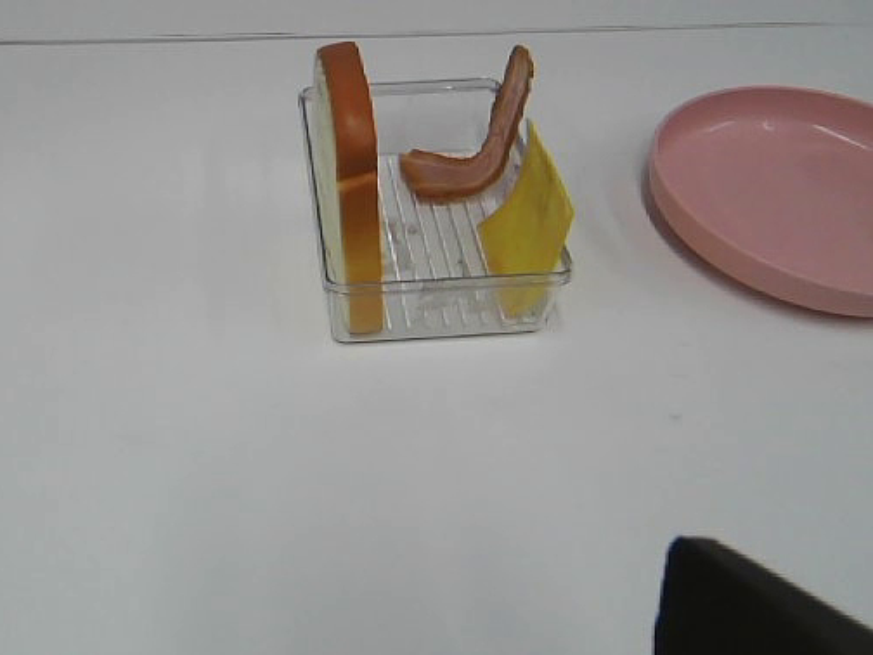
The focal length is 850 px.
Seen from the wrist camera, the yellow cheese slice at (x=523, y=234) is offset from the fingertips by five inches to the right.
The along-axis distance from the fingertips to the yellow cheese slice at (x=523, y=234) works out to fifteen inches.
